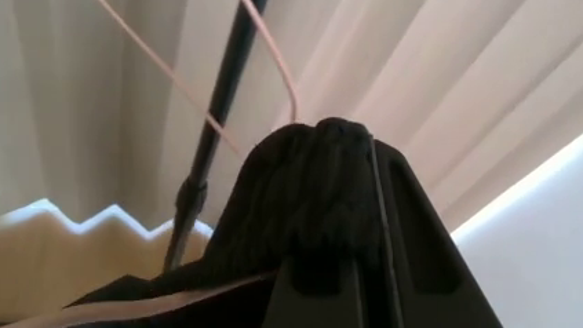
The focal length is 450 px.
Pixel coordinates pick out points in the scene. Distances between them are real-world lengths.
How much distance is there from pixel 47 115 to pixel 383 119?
755 millimetres

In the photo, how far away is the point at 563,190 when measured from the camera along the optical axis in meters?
1.13

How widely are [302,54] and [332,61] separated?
0.07m

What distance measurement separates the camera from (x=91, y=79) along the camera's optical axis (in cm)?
91.6

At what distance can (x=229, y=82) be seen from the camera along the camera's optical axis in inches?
14.88

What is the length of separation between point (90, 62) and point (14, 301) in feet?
2.22

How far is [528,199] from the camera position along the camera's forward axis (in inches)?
48.79

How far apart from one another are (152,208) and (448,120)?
0.88m

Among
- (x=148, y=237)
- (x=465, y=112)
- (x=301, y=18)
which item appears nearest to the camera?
(x=301, y=18)

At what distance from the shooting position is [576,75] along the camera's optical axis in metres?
0.94

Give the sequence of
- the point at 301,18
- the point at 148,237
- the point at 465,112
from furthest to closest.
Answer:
1. the point at 148,237
2. the point at 465,112
3. the point at 301,18

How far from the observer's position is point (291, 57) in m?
0.88

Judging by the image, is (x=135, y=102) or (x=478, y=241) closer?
(x=135, y=102)

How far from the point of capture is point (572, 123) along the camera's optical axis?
1.07 meters

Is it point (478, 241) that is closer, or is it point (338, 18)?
point (338, 18)

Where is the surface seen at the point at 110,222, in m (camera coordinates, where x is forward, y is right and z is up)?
(1.359, -0.538, -0.177)

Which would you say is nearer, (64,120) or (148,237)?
(64,120)

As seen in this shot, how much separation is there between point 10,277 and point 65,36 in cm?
70.4

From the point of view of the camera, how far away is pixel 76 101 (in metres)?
0.96

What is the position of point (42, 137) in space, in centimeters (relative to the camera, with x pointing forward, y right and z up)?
(105.4, -57.2, 6.2)

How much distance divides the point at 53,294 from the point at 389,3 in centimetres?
109.2

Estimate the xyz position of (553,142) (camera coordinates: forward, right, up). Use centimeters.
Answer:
(114.7, 71.8, 5.9)

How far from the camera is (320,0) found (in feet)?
2.55
